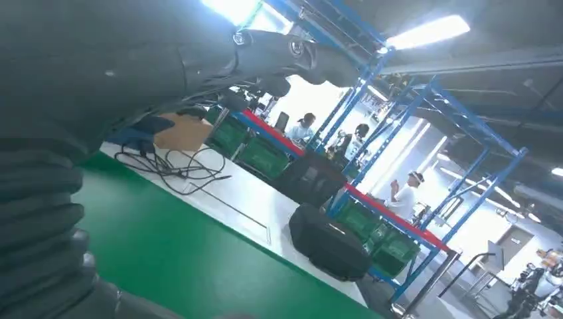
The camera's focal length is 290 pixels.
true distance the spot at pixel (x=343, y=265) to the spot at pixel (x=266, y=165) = 157.9 cm
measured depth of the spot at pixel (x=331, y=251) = 82.6 cm
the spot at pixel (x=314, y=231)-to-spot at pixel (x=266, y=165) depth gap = 150.6 cm
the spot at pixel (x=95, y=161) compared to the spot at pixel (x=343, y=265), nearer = the spot at pixel (x=95, y=161)
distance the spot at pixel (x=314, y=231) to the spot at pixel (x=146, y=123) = 57.4 cm
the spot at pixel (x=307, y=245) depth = 83.9 cm
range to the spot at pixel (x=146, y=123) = 79.7 cm
